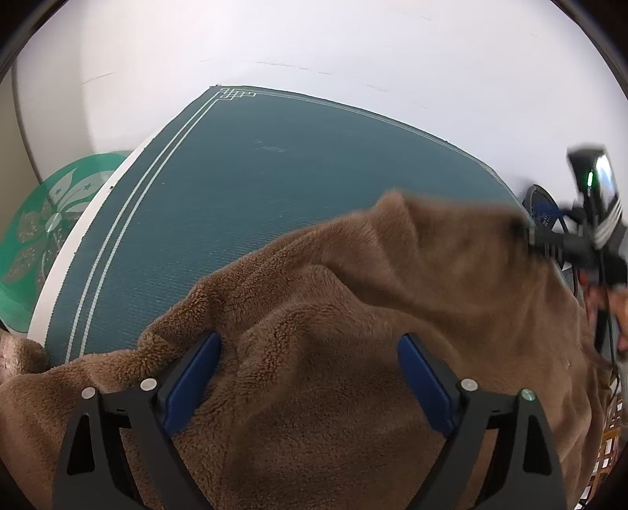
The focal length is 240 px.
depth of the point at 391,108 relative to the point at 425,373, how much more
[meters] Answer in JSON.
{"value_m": 0.362}
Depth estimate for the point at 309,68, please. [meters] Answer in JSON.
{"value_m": 0.368}
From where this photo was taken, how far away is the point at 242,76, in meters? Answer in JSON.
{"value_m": 0.371}
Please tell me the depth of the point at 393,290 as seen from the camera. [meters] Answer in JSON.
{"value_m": 0.149}
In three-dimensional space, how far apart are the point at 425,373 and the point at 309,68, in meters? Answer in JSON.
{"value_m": 0.531}
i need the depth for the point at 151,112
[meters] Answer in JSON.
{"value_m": 0.391}
